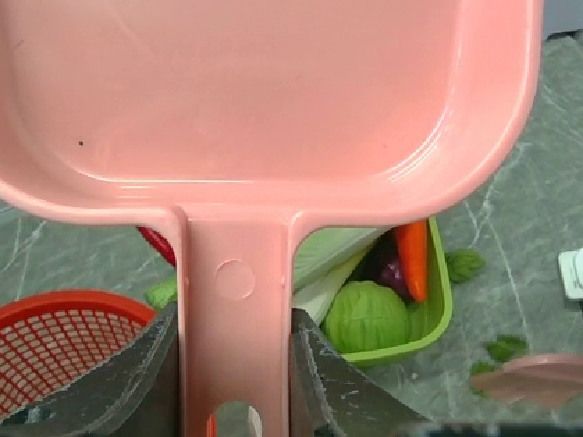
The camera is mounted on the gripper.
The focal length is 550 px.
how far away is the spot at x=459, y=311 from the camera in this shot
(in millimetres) 669 millimetres
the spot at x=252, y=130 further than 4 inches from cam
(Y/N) Y
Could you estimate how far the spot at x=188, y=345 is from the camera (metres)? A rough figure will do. 0.12 metres
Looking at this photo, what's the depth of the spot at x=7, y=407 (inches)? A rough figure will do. 19 inches
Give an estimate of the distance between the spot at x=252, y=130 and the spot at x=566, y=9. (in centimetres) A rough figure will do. 104 centimetres
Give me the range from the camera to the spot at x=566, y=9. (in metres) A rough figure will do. 0.99 metres
